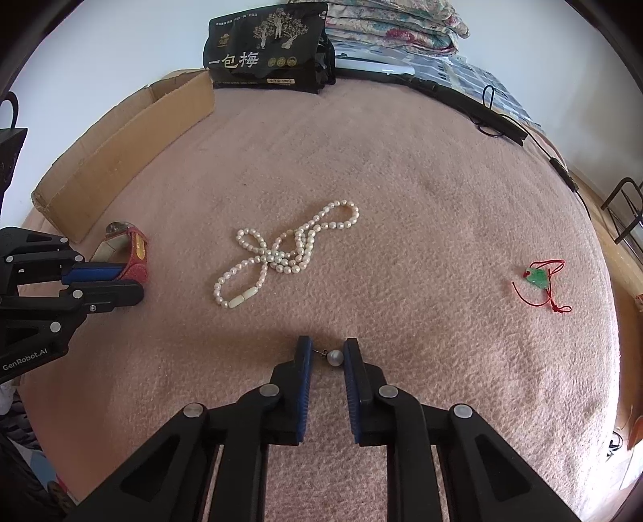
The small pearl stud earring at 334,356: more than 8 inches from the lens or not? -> no
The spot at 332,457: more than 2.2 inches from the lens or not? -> yes
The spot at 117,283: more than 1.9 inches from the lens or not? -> yes
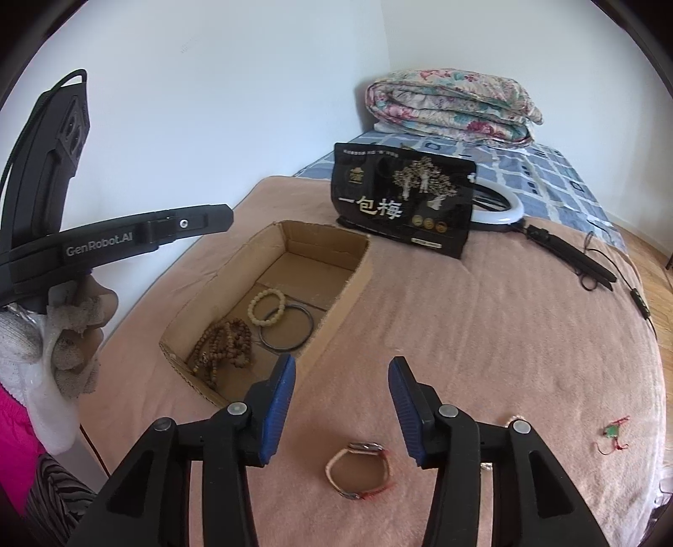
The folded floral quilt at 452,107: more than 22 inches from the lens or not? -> yes
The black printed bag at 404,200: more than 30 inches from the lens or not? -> no
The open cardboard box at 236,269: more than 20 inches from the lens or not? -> no
